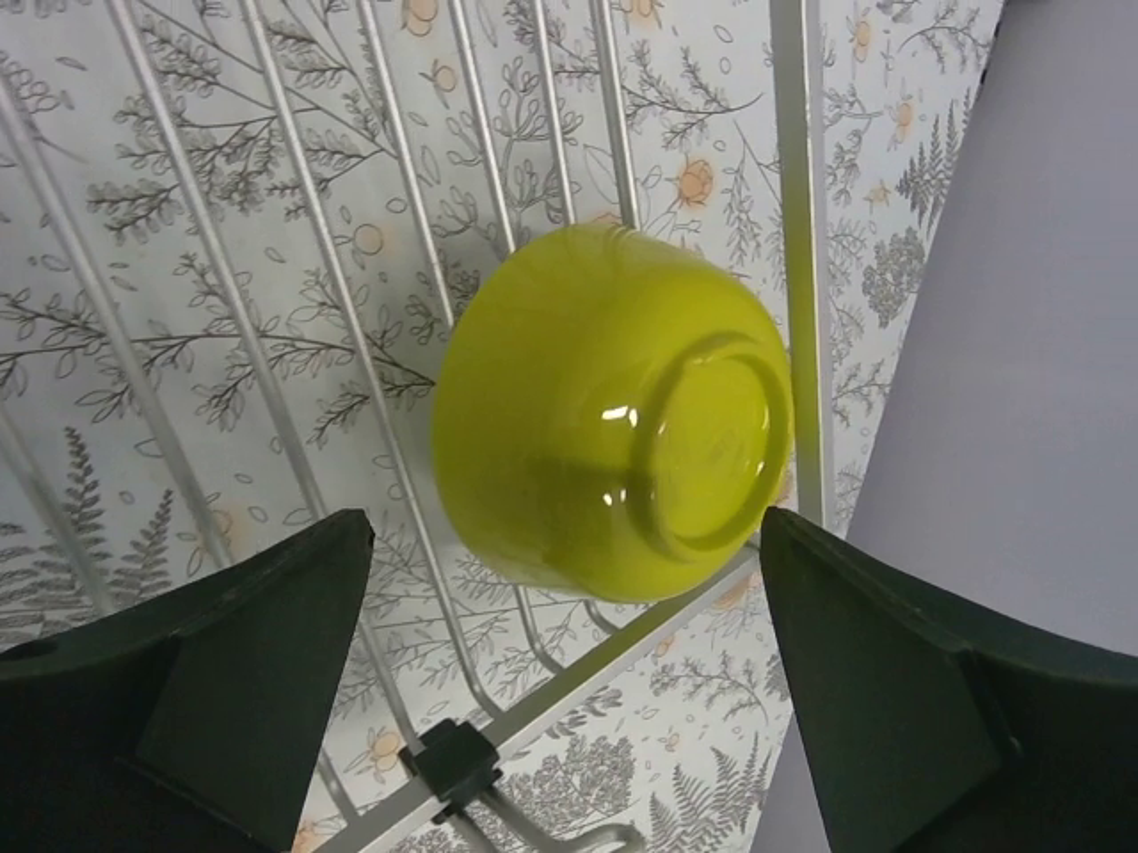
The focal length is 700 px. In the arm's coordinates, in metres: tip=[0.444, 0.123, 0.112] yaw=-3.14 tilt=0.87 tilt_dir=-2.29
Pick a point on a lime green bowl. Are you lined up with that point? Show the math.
Lime green bowl: pixel (610, 436)
Going straight down, the gripper lands at: (510, 498)
Offset right in the picture ≈ 0.016 m
Offset up in the picture ≈ 0.016 m
Picture right, in the arm's axes = (cos(yaw), sin(yaw)) = (cos(-3.14), sin(-3.14)) = (-1.000, -0.002)
Picture up, in the arm's axes = (-sin(yaw), cos(yaw)) = (0.002, -1.000)
Move = offset right × picture right + offset up × picture up = 0.016 × (-1.000, -0.002) + 0.016 × (0.002, -1.000) = (-0.016, -0.016) m
New position = tip + move = (0.444, 0.123) + (-0.016, -0.016) = (0.428, 0.107) m
Length of the move = √((-0.016)² + (-0.016)²) = 0.023 m
Lined up (within 0.02 m)? 0.023 ≥ 0.02, so no
